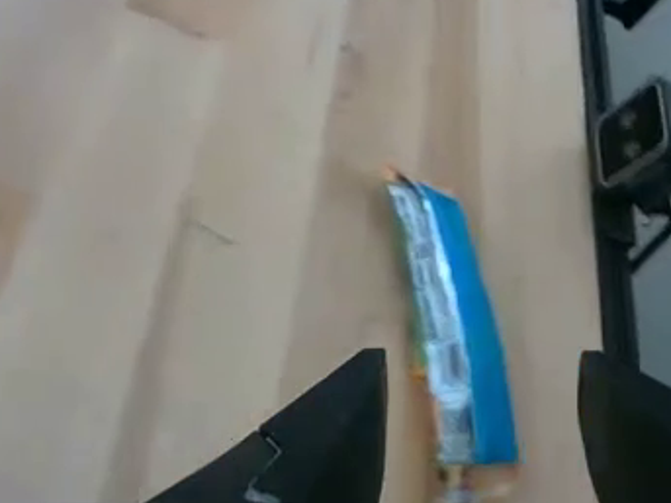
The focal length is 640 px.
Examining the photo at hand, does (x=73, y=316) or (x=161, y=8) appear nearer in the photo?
(x=73, y=316)

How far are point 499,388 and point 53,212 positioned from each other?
168 mm

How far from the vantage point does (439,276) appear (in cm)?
24.1

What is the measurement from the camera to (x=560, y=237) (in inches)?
11.73

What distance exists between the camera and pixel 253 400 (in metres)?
0.220

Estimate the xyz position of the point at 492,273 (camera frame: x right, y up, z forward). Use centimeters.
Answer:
(7.0, -1.0, 27.5)

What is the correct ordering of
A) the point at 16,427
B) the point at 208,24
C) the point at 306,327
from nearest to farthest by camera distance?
the point at 16,427 < the point at 306,327 < the point at 208,24

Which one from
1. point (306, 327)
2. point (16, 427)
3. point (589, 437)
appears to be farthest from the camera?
point (306, 327)

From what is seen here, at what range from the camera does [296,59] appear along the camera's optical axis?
11.47 inches

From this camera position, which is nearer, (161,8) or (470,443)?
(470,443)

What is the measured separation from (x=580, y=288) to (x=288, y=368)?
5.78 inches

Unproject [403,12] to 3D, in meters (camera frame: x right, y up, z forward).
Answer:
(0.036, 0.124, 0.330)

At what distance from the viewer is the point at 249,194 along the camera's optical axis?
0.254 metres

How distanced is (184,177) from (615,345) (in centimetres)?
20.1

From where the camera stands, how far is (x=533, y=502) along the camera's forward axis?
9.22 inches

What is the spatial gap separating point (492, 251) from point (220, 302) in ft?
0.402

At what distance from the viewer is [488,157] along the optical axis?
30.5 cm

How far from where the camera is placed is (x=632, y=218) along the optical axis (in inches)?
12.09

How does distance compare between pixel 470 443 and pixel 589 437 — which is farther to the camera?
pixel 470 443

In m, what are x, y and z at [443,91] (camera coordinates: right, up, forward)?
(0.054, 0.080, 0.314)

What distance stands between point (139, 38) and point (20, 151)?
7.0cm

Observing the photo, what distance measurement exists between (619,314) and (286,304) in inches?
6.36

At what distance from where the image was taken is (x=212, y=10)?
0.288 m
